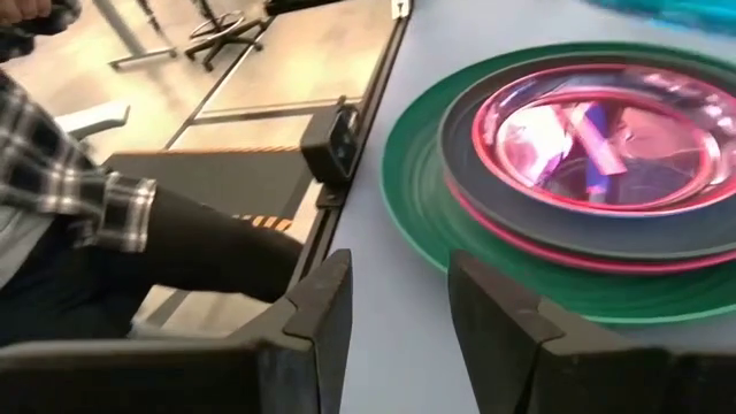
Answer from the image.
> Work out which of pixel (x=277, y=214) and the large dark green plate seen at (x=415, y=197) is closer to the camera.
the large dark green plate seen at (x=415, y=197)
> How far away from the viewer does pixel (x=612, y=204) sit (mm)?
211 millimetres
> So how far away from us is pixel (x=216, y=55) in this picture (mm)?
2803 millimetres
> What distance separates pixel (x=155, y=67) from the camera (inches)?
118.6 inches
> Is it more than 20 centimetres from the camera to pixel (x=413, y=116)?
yes
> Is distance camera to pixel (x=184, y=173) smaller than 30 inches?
no
